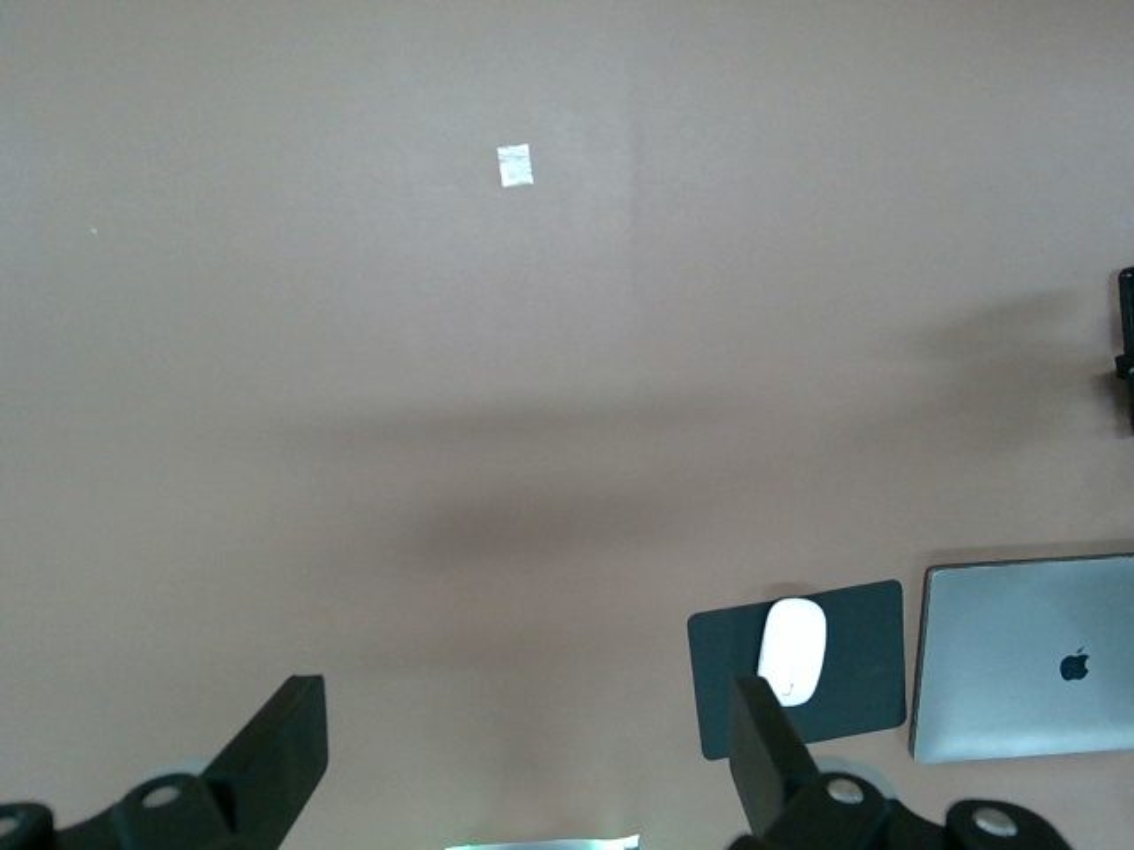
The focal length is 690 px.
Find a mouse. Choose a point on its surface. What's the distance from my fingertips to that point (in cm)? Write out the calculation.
Where the fingertips would meet: at (529, 692), depth ≈ 16.4 cm
Mouse: at (794, 647), depth ≈ 63.6 cm
Ahead = object depth - fingertip depth = 63.6 - 16.4 = 47.2 cm
Right of the fingertips ≈ 21.7 cm
Down from the fingertips ≈ 13.7 cm
Total distance = sqrt(ahead^2 + right^2 + down^2) = sqrt(47.2^2 + 21.7^2 + 13.7^2) = 53.7 cm
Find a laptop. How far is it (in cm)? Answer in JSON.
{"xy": [1028, 659], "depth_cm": 66.0}
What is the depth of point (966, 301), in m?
0.58
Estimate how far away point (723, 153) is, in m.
0.54
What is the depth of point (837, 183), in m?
0.56
